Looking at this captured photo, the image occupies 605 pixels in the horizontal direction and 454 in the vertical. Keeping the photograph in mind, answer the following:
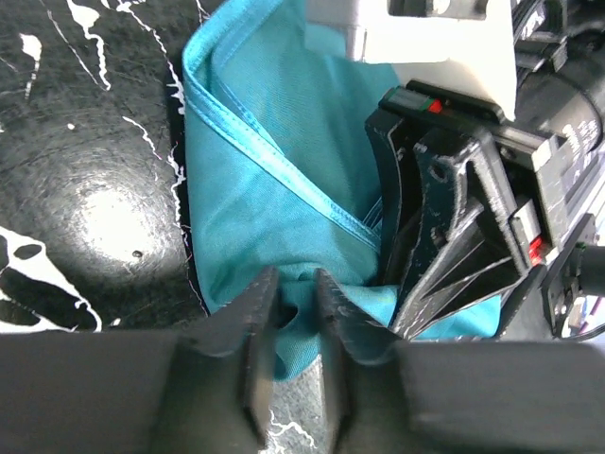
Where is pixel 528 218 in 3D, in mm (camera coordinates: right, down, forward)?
(95, -5, 154)

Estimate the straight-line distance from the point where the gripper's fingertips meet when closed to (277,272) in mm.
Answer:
12

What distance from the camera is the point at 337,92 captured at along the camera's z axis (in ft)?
0.61

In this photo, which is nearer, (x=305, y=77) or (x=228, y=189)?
(x=228, y=189)

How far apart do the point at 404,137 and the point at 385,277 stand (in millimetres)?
71

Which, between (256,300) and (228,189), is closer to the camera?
(256,300)

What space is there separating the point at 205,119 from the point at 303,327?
87 mm

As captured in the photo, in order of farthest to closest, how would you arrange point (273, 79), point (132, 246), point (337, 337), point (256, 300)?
1. point (273, 79)
2. point (132, 246)
3. point (256, 300)
4. point (337, 337)

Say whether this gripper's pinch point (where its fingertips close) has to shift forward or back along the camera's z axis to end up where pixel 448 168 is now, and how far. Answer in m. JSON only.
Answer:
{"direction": "back", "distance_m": 0.018}

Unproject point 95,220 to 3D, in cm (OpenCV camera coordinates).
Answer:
(-7.4, -0.3, 13.0)

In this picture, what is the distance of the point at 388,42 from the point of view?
0.350 ft

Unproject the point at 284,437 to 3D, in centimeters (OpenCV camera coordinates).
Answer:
(-1.0, 10.5, 18.5)

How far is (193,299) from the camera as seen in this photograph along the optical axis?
154mm

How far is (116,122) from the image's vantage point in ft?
0.44

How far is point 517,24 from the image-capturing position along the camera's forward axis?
16.0cm

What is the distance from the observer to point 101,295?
132 mm

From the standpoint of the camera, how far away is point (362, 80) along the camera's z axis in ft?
0.63

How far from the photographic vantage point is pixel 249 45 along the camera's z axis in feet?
0.52

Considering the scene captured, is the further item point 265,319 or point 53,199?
point 53,199

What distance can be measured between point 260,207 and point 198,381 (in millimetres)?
116

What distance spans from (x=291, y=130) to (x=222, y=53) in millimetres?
44

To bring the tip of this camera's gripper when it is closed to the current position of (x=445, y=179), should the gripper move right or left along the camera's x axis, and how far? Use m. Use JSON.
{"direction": "right", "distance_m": 0.055}

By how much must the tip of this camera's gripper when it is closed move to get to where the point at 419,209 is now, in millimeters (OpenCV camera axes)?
(58, -30, 31)

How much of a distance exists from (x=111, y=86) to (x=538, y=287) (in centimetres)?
43.1

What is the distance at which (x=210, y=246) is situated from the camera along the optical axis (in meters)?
0.15

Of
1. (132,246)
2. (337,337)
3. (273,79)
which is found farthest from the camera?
(273,79)

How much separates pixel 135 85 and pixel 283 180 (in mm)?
66
